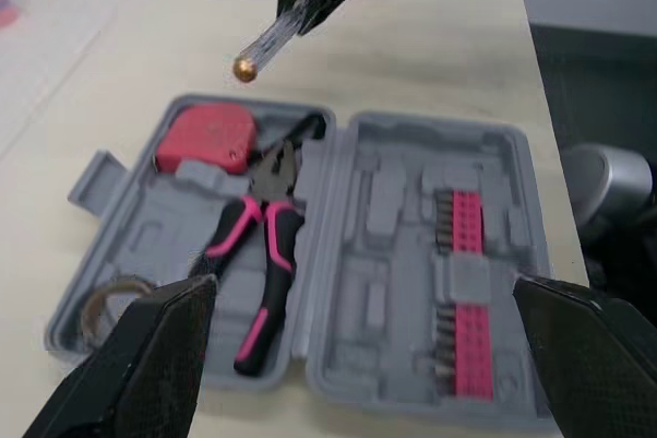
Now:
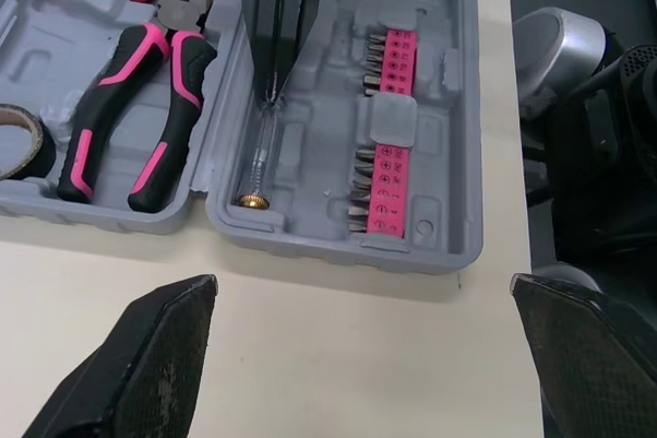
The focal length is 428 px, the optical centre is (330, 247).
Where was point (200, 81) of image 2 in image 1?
[292, 247]
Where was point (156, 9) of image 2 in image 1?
[250, 182]
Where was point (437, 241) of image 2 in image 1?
[522, 398]
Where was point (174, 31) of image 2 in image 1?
[267, 202]
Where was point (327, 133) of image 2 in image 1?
[408, 291]
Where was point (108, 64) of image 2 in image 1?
[213, 235]
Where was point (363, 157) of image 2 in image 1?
[445, 316]
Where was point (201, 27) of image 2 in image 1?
[289, 196]
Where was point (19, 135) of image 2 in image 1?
hidden
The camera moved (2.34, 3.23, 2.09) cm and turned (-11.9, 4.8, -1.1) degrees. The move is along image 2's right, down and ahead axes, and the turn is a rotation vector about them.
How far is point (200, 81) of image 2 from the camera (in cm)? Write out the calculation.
In image 1: (292, 247)
Lens distortion: small
Corrected for the turn = (292, 247) rotated by (11.9, -4.8, 1.1) degrees = (255, 155)
Disparity in y = 155 - 81 = 74 px
Pixels from centre = 155 - 247 = -92 px
Depth = (focal length * move down - pixels from centre * move ahead) / disparity = (428 * 3.23 - (-92) * 2.09) / 74 = (1382.44 - (-192.28)) / 74 = 1574.72 / 74 = 21.3 cm
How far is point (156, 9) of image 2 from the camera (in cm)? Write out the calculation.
In image 1: (250, 182)
Lens distortion: small
Corrected for the turn = (250, 182) rotated by (11.9, -4.8, 1.1) degrees = (209, 82)
Disparity in y = 82 - 9 = 73 px
Pixels from centre = 82 - 247 = -165 px
Depth = (focal length * move down - pixels from centre * move ahead) / disparity = (428 * 3.23 - (-165) * 2.09) / 73 = (1382.44 - (-344.85)) / 73 = 1727.29 / 73 = 23.7 cm
